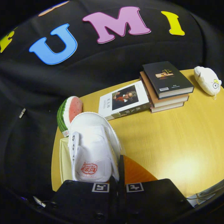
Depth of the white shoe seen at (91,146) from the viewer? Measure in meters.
About 0.133 meters.

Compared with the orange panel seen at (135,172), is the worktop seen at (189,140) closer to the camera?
No.

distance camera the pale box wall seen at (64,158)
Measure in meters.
About 0.307 meters.

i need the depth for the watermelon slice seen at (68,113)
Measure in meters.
About 0.515 meters.

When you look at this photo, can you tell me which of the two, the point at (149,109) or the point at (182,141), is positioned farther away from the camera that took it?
The point at (149,109).

